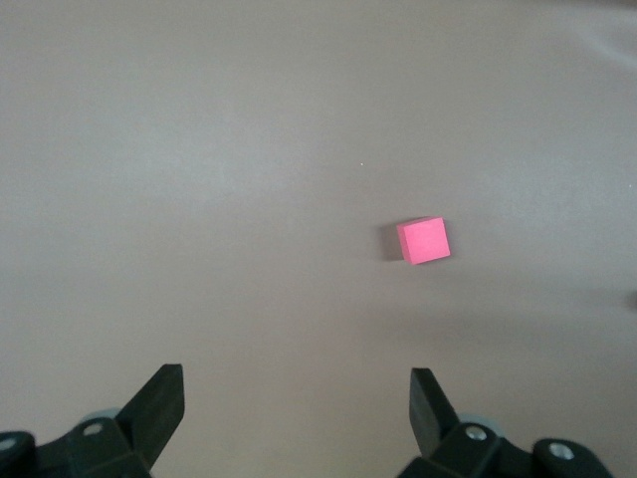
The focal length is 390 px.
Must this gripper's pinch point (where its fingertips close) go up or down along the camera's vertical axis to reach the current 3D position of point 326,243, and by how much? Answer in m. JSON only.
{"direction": "up", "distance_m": 0.062}

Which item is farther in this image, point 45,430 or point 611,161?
point 45,430

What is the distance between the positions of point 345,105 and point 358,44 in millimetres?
97

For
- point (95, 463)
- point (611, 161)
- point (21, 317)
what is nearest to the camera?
point (95, 463)

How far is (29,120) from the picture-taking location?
63.4 cm

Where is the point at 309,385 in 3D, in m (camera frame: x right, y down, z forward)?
(-0.022, 0.245, 0.662)

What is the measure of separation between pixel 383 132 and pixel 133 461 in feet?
1.963

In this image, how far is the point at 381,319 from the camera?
2.125ft

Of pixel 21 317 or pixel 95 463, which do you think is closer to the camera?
pixel 95 463

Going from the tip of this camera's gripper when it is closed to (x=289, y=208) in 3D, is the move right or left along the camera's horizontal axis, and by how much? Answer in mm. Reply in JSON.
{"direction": "left", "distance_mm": 43}

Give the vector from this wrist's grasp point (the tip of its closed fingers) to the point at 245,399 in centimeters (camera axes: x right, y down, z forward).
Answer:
(-12.2, 20.9, 50.2)

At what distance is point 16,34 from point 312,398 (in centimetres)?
77.3

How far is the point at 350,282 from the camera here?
25.34 inches

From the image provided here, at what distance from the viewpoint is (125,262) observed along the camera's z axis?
651 millimetres

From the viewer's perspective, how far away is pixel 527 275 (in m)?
0.635

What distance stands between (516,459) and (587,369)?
0.693 metres

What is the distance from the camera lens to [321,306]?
64.9 cm

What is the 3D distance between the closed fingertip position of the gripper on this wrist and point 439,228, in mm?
457

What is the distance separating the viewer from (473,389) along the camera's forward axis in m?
0.655

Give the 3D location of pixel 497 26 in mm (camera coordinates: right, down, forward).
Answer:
(276, -341, 602)

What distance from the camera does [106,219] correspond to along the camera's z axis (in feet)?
2.116

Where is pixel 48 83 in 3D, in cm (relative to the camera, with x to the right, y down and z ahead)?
(-44.9, -26.3, 62.8)

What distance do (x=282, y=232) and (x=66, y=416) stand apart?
0.508 meters

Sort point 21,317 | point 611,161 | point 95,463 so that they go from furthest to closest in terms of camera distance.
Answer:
point 21,317
point 611,161
point 95,463

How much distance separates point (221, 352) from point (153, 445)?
21.75 inches

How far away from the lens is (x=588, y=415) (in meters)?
0.653
